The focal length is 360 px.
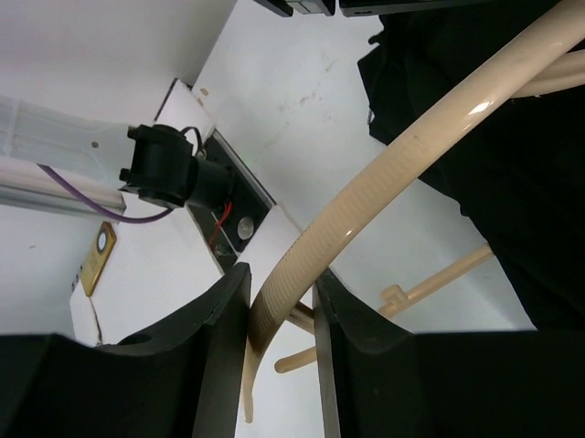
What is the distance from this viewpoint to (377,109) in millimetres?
342

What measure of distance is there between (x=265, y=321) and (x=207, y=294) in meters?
0.021

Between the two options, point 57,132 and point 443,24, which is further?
point 57,132

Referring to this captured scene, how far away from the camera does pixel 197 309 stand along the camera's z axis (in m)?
0.093

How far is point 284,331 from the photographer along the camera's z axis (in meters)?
0.392

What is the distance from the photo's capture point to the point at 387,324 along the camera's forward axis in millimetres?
82

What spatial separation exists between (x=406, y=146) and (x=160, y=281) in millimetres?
571

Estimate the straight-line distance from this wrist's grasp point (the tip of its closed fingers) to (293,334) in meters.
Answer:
0.253

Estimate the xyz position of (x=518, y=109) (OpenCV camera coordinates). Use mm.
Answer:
(151, -75, 240)

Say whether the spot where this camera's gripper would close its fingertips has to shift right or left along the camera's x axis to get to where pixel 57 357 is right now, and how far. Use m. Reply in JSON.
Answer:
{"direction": "left", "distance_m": 0.018}

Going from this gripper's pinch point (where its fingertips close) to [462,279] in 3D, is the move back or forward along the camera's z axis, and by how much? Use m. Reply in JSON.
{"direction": "forward", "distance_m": 0.129}

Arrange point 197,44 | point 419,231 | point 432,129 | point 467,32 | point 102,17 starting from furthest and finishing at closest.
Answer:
point 197,44 → point 102,17 → point 419,231 → point 467,32 → point 432,129

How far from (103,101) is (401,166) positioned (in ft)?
2.287

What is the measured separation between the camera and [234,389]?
0.345 ft

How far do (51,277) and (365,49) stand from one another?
860 mm

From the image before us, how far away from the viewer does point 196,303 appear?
9.9 centimetres

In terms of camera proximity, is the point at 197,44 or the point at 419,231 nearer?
the point at 419,231

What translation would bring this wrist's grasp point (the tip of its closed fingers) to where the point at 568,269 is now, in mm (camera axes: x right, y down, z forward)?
(171, 10, 68)

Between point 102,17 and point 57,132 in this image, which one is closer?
point 57,132

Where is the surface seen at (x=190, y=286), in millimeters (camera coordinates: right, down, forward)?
(-152, 96, 530)

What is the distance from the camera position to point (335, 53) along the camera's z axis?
0.413 m

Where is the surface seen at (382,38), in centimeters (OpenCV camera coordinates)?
(8.6, -17.8, 34.8)

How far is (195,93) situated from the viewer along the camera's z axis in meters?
0.628

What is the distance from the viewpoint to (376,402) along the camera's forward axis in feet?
0.156

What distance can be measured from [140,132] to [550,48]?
374 mm

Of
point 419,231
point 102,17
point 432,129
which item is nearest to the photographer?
point 432,129

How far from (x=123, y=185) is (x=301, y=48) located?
27.3 centimetres
